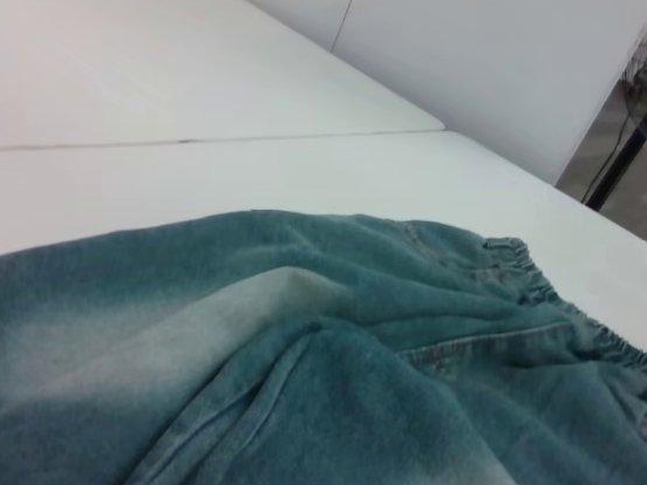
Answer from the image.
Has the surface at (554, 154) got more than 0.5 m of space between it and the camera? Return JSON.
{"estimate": true}
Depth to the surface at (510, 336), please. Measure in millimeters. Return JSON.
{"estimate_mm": 422}
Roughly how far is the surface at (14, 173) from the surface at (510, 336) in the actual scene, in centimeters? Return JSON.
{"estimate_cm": 31.1}
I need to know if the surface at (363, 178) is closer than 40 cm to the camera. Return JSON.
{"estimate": false}
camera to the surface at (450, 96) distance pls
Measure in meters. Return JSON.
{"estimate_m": 0.979}
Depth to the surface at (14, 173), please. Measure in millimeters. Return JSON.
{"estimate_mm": 432}
